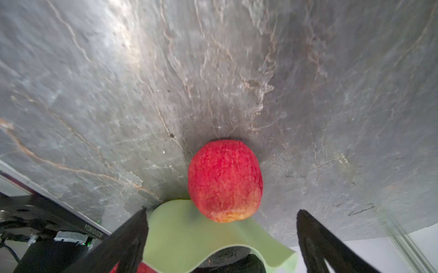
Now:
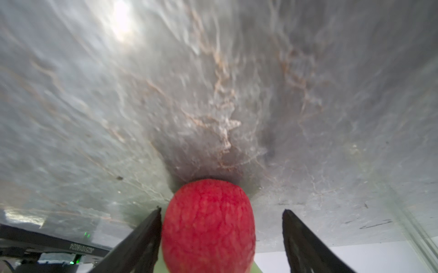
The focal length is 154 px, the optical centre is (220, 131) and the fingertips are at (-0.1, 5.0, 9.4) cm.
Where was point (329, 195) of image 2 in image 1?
[326, 167]
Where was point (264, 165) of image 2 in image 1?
[282, 130]
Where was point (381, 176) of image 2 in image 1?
[364, 147]
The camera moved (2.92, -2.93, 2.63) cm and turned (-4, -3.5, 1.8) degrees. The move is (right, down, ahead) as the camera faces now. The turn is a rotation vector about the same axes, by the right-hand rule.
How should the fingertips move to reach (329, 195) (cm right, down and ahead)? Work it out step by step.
In image 1: (326, 167)
Lens distortion: small
Corrected for the turn = (326, 167) rotated by (4, 3.5, -1.8) degrees = (340, 154)
Shift in y = 154 - 195 = -41 px
Pixels from centre = 154 - 131 = 23 px
Depth = (focal length × move down - pixels from centre × move ahead) / shift = (154 × (-2.93) - 23 × 2.63) / (-41) = (-451.22 - 60.49) / (-41) = -511.71 / (-41) = 12.5 cm
Right of the camera ≈ 8.8 cm
Down from the camera ≈ 4.8 cm
Offset = (right, down, depth) - fingertips = (8.8, 4.8, 12.5) - (-0.1, 5.0, 9.4) = (8.9, -0.2, 3.1) cm
Would closing now pinch that exact spot? no
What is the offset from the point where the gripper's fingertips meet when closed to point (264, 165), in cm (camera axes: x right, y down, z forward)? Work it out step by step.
In image 1: (282, 130)
Lens distortion: small
Corrected for the turn = (282, 130) rotated by (4, 3.5, -1.8) degrees = (293, 117)
Shift in y = 117 - 165 = -48 px
Pixels from centre = 117 - 131 = -14 px
Depth = (focal length × move down - pixels from centre × move ahead) / shift = (154 × (-2.93) - (-14) × 2.63) / (-48) = (-451.22 - (-36.82)) / (-48) = -414.4 / (-48) = 8.6 cm
Right of the camera = (x - centre x) × depth / focal length = (264 - 220) × 8.6 / 154 = 2.5 cm
Down from the camera = (y - centre y) × depth / focal length = (165 - 131) × 8.6 / 154 = 1.9 cm
Offset = (right, down, depth) - fingertips = (2.5, 1.9, 8.6) - (-0.1, 5.0, 9.4) = (2.6, -3.1, -0.8) cm
Would closing now pinch that exact spot? no
